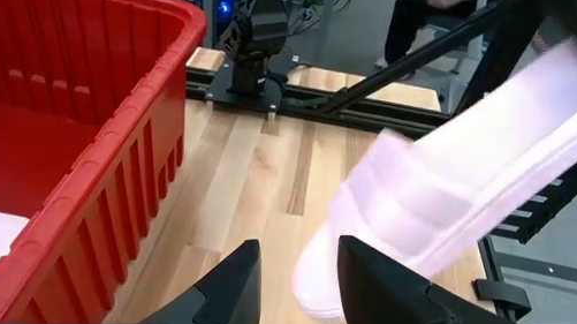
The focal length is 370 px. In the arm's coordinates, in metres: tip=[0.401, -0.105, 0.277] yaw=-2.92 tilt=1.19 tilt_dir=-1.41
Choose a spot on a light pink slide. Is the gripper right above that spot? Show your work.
Light pink slide: pixel (517, 125)
Where the gripper would land: below the picture
Offset right in the picture ~ 0.163 m
Offset up in the picture ~ 0.148 m
Picture right, in the arm's axes = (cos(yaw), sin(yaw)) = (cos(-2.92), sin(-2.92)) = (-0.976, -0.220)
Picture up, in the arm's axes = (-sin(yaw), cos(yaw)) = (0.220, -0.976)
Move = offset right * picture right + offset up * picture up = 0.163 * (-0.976, -0.220) + 0.148 * (0.220, -0.976) = (-0.127, -0.180) m
New position = tip + move = (0.401, -0.105) + (-0.127, -0.180) = (0.274, -0.285) m
Length of the move = sqrt((-0.127)**2 + (-0.180)**2) = 0.220 m
Lined up (within 0.02 m)? 0.220 >= 0.02, so no
